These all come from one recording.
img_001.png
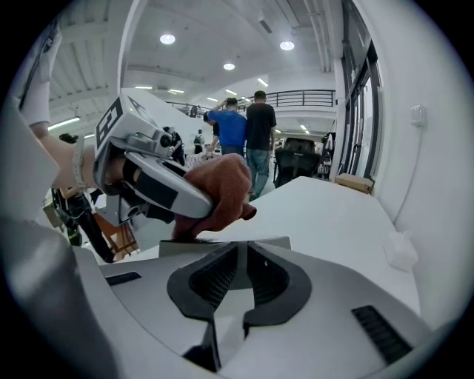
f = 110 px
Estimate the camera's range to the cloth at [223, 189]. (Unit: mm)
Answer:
102
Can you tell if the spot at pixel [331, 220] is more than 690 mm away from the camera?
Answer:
No
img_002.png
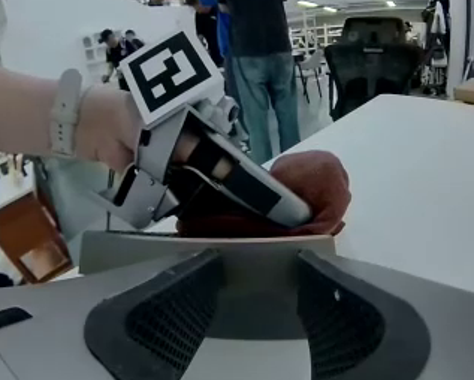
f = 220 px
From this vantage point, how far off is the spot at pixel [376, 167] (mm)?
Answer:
343
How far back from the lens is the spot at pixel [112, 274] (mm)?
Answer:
93
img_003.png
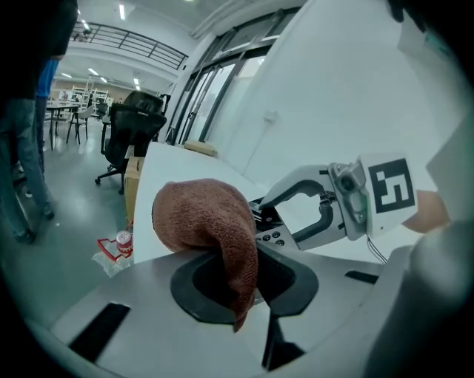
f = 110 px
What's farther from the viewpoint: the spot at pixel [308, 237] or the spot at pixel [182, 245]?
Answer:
spot at pixel [308, 237]
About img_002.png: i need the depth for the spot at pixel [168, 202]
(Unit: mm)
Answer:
182
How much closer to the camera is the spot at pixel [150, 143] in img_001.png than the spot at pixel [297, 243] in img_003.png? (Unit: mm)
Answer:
20
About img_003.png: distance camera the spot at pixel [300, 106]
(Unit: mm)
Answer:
601
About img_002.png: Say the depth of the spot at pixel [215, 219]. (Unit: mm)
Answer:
199
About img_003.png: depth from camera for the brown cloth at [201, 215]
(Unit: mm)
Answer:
78
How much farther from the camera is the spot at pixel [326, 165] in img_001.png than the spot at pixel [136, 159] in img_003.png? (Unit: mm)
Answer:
2463
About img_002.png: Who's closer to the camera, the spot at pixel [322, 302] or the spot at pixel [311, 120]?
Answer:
spot at pixel [322, 302]
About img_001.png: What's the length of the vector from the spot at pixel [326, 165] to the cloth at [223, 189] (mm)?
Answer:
4400
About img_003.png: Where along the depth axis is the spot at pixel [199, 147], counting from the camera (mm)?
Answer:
909
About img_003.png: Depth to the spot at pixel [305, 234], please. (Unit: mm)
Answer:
131
